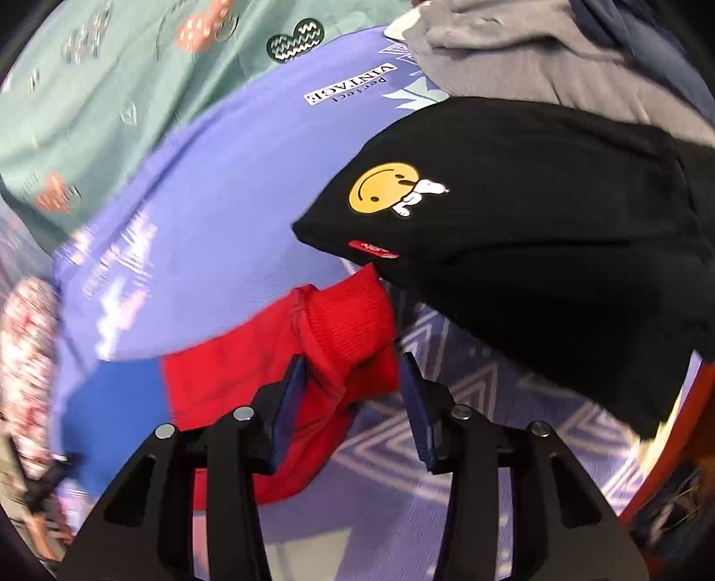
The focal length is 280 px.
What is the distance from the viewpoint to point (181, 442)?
0.062m

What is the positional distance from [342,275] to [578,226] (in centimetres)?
16.5

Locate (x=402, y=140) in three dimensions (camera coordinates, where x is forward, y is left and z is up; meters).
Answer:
(0.164, -0.033, 0.102)

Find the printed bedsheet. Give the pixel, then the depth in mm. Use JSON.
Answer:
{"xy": [215, 215], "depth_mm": 318}

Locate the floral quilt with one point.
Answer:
[27, 358]

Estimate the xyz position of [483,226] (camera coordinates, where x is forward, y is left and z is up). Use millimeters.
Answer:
(98, -51, 26)

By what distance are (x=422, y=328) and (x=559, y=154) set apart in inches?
5.25

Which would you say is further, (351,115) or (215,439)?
(351,115)

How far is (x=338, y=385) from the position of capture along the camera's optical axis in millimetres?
124

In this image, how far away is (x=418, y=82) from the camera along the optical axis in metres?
0.338

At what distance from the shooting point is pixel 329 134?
12.60 inches

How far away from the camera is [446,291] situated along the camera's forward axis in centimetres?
10.4

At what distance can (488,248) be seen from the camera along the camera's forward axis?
0.090 metres

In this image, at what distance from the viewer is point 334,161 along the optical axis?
288 mm

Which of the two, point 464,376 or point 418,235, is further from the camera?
point 464,376

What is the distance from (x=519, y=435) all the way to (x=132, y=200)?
0.696 metres

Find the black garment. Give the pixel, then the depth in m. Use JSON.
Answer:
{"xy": [559, 250], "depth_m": 0.076}

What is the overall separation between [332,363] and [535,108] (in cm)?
21.8

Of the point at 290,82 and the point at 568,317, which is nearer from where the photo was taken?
the point at 568,317

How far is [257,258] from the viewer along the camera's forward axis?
0.254 m
